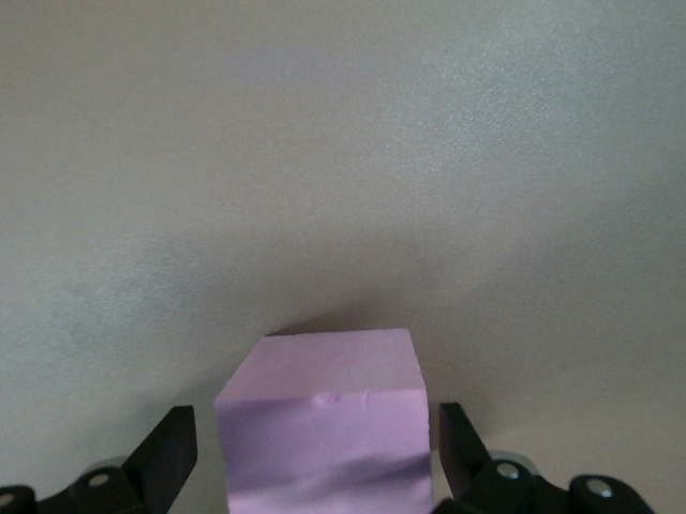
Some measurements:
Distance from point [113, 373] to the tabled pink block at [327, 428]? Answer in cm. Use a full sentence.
The estimated distance from point [113, 373] to the tabled pink block at [327, 428] is 12.0 centimetres.

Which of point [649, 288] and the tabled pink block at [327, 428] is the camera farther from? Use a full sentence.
Ranking point [649, 288] and the tabled pink block at [327, 428] by depth, the farther comes out as point [649, 288].

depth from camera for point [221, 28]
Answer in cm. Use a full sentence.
The range from the camera to point [221, 28] is 16.4 centimetres.

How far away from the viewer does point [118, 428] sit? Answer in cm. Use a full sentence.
From the viewpoint of this photo, point [118, 428] is 18.7 centimetres away.

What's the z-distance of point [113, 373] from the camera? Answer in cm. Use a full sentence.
From where the picture was taken, point [113, 373] is about 18.4 centimetres away.

